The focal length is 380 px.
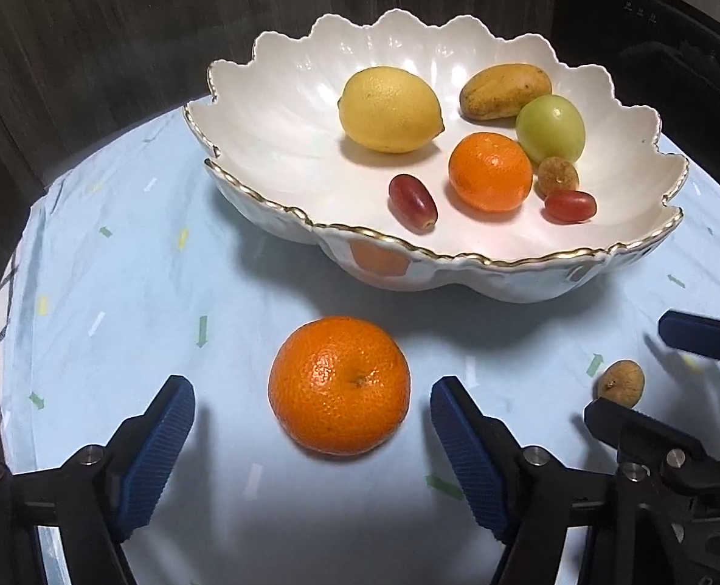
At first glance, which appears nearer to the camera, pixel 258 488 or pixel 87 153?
pixel 258 488

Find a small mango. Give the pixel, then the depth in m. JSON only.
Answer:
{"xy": [505, 90], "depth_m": 0.227}

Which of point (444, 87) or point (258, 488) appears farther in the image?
point (444, 87)

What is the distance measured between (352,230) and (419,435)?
3.21 inches

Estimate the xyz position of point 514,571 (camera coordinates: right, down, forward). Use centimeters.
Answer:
(2.8, 4.6, 4.6)

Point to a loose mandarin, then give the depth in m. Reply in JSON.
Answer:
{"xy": [338, 385], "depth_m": 0.109}

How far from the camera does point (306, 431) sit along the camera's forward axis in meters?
0.108

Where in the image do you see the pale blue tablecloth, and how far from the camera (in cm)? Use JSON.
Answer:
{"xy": [121, 294], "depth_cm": 16.7}

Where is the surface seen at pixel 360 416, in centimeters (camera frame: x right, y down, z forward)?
(0.1, 3.7, 10.8)

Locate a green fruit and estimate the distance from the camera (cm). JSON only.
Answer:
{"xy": [550, 128], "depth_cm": 19.1}

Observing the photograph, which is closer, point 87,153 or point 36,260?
point 36,260

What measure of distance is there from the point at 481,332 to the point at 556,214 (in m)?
0.085

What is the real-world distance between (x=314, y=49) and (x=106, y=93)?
29.8cm

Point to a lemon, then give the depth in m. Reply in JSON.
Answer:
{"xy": [389, 109], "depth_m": 0.189}

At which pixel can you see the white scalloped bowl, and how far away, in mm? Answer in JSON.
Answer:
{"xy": [268, 111], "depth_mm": 215}

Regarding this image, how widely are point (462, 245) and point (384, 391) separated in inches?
3.78

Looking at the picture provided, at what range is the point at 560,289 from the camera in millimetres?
117

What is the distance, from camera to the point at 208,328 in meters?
0.156

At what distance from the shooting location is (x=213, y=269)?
17.7 cm

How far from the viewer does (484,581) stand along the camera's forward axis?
0.098m

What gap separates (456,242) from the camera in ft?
0.596

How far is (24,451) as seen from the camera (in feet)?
0.355

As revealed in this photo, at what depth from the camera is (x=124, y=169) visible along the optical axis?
0.775 feet
